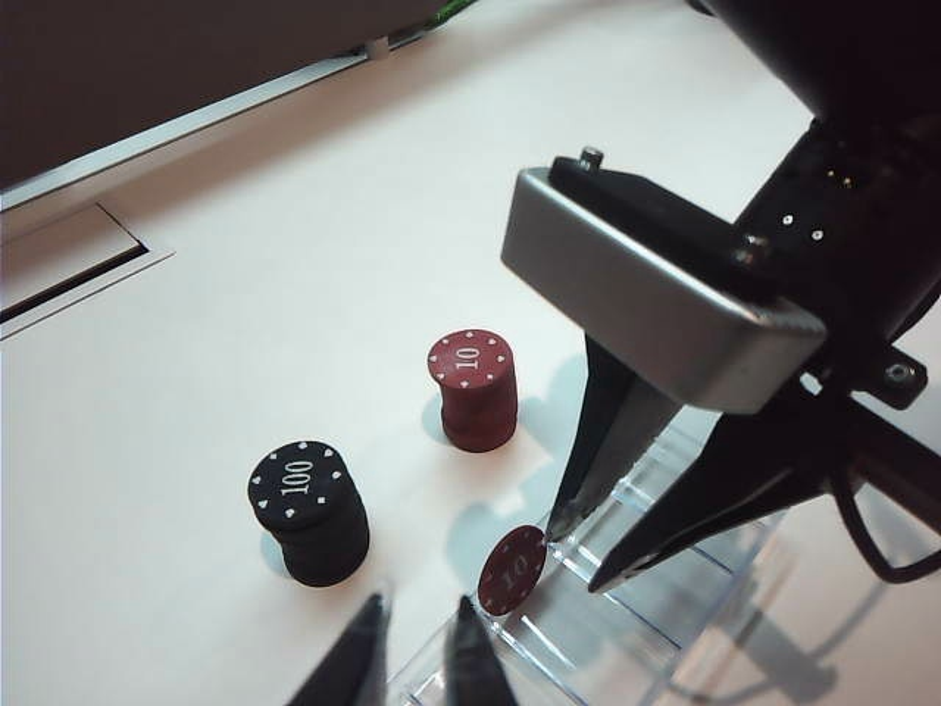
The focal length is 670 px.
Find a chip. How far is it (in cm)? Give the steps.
Position in the image: (515, 567)
Edges: (491, 613), (534, 526)
Size in pixels = sqrt((534 - 491)**2 + (613 - 526)**2) = 97 px
Real size ~ 3.8 cm
Distance from the camera = focal length * real size / size in pixels = 670 * 3.8 / 97 = 26.2 cm
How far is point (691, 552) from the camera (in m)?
0.295
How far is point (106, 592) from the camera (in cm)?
29.5
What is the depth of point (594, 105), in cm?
59.8
